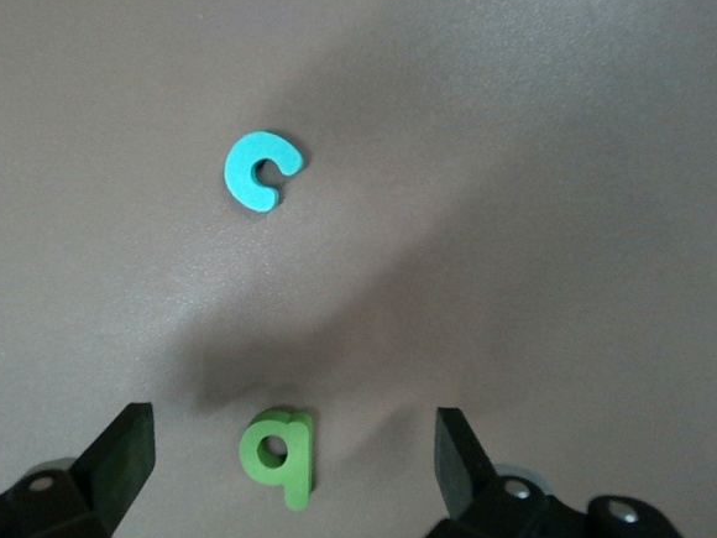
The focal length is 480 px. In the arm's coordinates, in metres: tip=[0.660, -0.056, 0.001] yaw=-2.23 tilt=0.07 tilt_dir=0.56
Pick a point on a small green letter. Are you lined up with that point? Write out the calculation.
Small green letter: at (292, 471)
Where the gripper would land: (295, 430)
Offset right in the image: about -0.001 m
Offset up in the image: about -0.015 m
Image right, in the arm's axes = (cos(yaw), sin(yaw)) = (cos(-2.23), sin(-2.23)) = (-0.612, -0.790)
Image up, in the arm's axes = (-sin(yaw), cos(yaw)) = (0.790, -0.612)
Move = offset right * image right + offset up * image up = -0.001 * (-0.612, -0.790) + (-0.015) * (0.790, -0.612) = (-0.011, 0.010) m
Target = tip + move = (0.660, -0.056) + (-0.011, 0.010) = (0.649, -0.046) m
Length of the move = sqrt((-0.011)^2 + 0.010^2) = 0.015 m
Lined up (within 0.02 m)? 0.015 < 0.02, so yes
